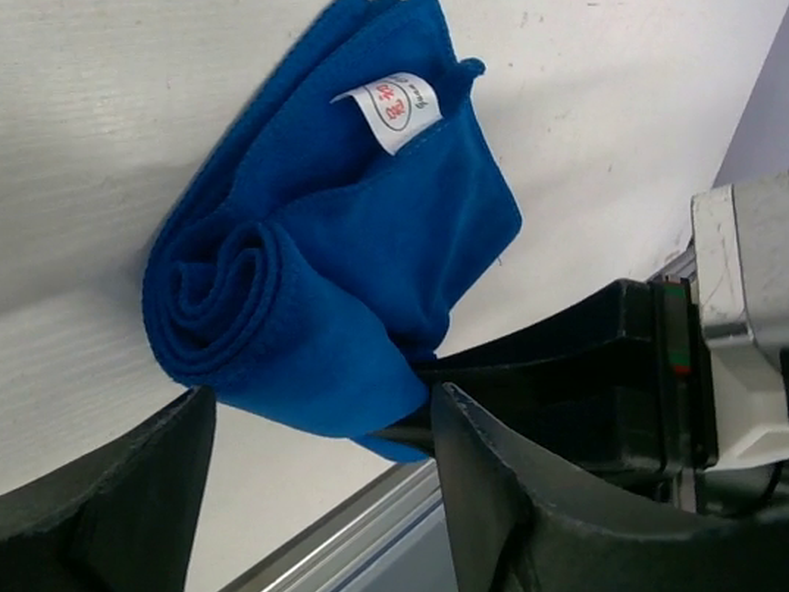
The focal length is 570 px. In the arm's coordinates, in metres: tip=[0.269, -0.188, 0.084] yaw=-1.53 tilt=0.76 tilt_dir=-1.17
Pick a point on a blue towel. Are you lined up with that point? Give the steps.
Blue towel: at (269, 296)
Where the gripper would land, going straight down: (277, 350)
Gap right in the picture ≈ 0.003 m
Gap up in the picture ≈ 0.015 m
Picture right, in the arm's axes = (cos(yaw), sin(yaw)) = (cos(-1.53), sin(-1.53)) = (0.041, -0.999)
Picture up, in the arm's axes = (-sin(yaw), cos(yaw)) = (0.999, 0.041)
Move = gap right × picture right + gap up × picture up = 0.003 × (0.041, -0.999) + 0.015 × (0.999, 0.041) = (0.015, -0.002) m
New position = tip + move = (0.269, -0.188) + (0.015, -0.002) = (0.284, -0.190) m
Distance to move = √(0.015² + (-0.002)²) = 0.015 m
Lined up (within 0.02 m)? 0.015 < 0.02, so yes
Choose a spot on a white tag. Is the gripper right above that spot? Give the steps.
White tag: at (397, 105)
Where the gripper would land, going straight down: (277, 350)
Gap right in the picture ≈ 0.083 m
Gap up in the picture ≈ 0.045 m
Picture right, in the arm's axes = (cos(yaw), sin(yaw)) = (cos(-1.53), sin(-1.53)) = (0.041, -0.999)
Picture up, in the arm's axes = (-sin(yaw), cos(yaw)) = (0.999, 0.041)
Move = gap right × picture right + gap up × picture up = 0.083 × (0.041, -0.999) + 0.045 × (0.999, 0.041) = (0.048, -0.081) m
New position = tip + move = (0.269, -0.188) + (0.048, -0.081) = (0.317, -0.269) m
Distance to move = √(0.048² + (-0.081)²) = 0.094 m
Lined up (within 0.02 m)? 0.094 ≥ 0.02, so no
